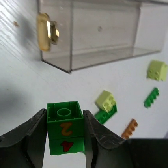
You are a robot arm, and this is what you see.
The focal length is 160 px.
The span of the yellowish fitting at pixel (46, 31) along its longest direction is 36 millimetres.
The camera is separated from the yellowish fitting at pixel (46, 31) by 158 millimetres.
